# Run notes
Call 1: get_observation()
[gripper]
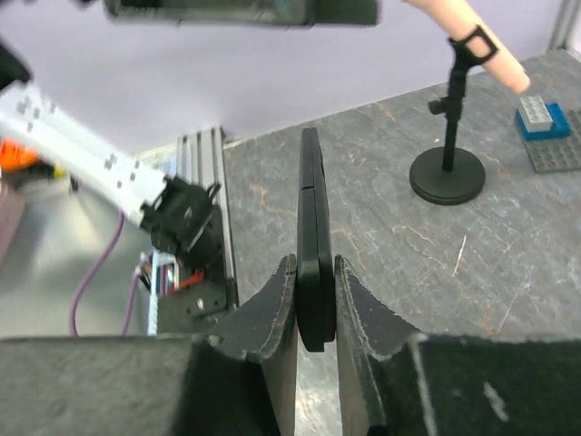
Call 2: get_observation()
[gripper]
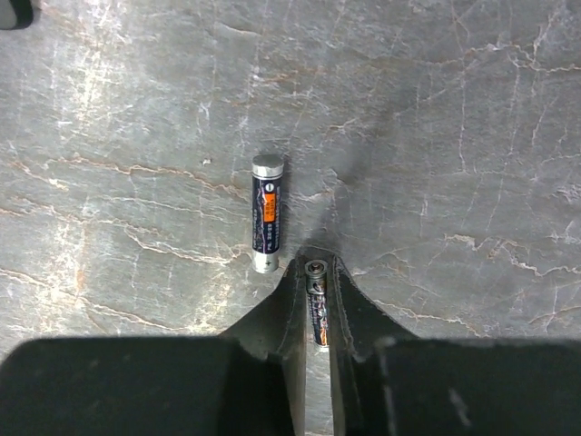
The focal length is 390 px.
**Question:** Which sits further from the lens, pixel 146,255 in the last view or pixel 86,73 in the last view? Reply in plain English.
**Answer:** Checking pixel 86,73 in the last view against pixel 146,255 in the last view, the farther from the camera turns out to be pixel 146,255 in the last view.

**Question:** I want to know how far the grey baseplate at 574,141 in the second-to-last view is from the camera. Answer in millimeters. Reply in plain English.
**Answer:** From the lens, the grey baseplate at 574,141 in the second-to-last view is about 580 millimeters away.

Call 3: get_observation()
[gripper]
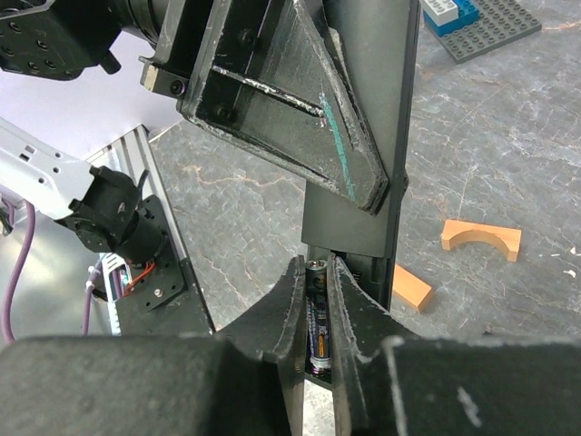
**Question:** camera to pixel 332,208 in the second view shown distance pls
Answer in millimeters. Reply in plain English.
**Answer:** Seen from the camera, pixel 332,208 in the second view shown lies at a depth of 139 millimeters.

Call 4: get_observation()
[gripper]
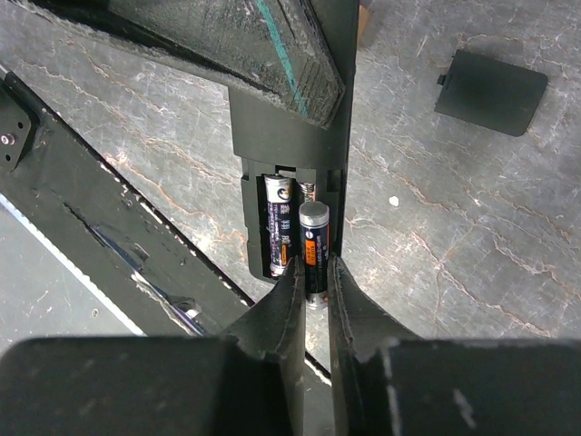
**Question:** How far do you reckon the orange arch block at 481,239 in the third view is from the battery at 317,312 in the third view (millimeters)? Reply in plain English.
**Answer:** Going straight from the orange arch block at 481,239 in the third view to the battery at 317,312 in the third view covers 335 millimeters.

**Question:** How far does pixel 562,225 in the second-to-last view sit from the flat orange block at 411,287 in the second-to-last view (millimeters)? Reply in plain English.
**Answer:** Going straight from the flat orange block at 411,287 in the second-to-last view to pixel 562,225 in the second-to-last view covers 172 millimeters.

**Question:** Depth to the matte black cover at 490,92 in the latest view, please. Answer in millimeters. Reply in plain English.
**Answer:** The estimated depth of the matte black cover at 490,92 in the latest view from the camera is 228 millimeters.

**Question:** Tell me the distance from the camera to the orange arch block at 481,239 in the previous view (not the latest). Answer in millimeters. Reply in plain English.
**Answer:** The distance between the lens and the orange arch block at 481,239 in the previous view (not the latest) is 404 millimeters.

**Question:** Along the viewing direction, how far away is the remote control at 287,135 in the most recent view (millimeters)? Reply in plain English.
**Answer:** The remote control at 287,135 in the most recent view sits 121 millimeters from the camera.

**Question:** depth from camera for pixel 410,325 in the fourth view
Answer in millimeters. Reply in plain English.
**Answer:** From the look of it, pixel 410,325 in the fourth view is 295 millimeters from the camera.

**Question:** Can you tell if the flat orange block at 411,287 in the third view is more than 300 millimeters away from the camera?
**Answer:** Yes

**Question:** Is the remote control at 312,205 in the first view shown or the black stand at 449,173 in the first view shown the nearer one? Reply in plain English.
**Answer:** Depth-wise, of the remote control at 312,205 in the first view shown and the black stand at 449,173 in the first view shown, the nearer is the remote control.

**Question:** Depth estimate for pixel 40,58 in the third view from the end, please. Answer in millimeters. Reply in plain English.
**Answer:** The depth of pixel 40,58 in the third view from the end is 116 millimeters.

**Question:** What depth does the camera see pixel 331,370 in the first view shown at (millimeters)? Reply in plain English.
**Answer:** Relative to the camera, pixel 331,370 in the first view shown sits at a depth of 470 millimeters.

